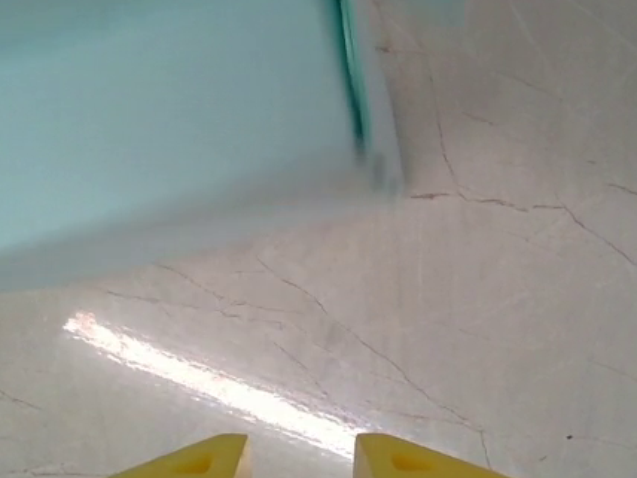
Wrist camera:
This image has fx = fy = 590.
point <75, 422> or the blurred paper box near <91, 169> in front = blurred paper box near <91, 169>
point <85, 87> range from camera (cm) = 11.6
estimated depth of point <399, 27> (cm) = 20.7
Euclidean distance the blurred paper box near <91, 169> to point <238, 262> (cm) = 11.2
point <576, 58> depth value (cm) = 19.9
